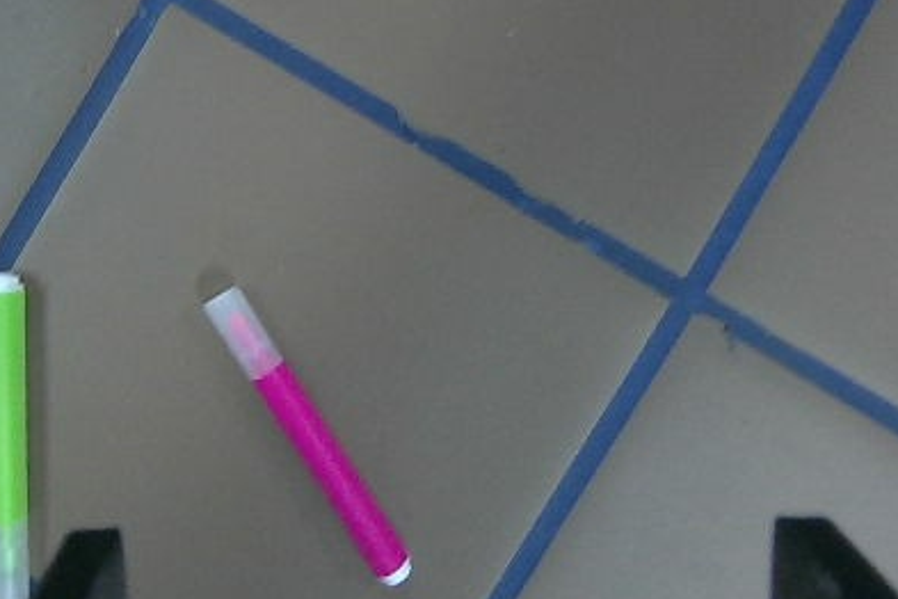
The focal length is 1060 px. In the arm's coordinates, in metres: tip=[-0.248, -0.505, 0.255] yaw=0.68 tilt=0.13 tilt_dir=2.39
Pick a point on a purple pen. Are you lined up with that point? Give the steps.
Purple pen: pixel (229, 312)
Spot straight below the gripper: (410, 323)
Gap right in the image ≈ -0.070 m
Gap up in the image ≈ 0.007 m
Image right, in the arm's axes = (cos(yaw), sin(yaw)) = (cos(0.68), sin(0.68)) = (0.778, 0.629)
Image up, in the arm's axes = (-sin(yaw), cos(yaw)) = (-0.629, 0.778)
Move = gap right × image right + gap up × image up = -0.070 × (0.778, 0.629) + 0.007 × (-0.629, 0.778) = (-0.059, -0.039) m
New position = tip + move = (-0.248, -0.505) + (-0.059, -0.039) = (-0.307, -0.544) m
Length of the move = √((-0.059)² + (-0.039)²) = 0.071 m
Lined up (within 0.02 m)? 0.071 ≥ 0.02, so no
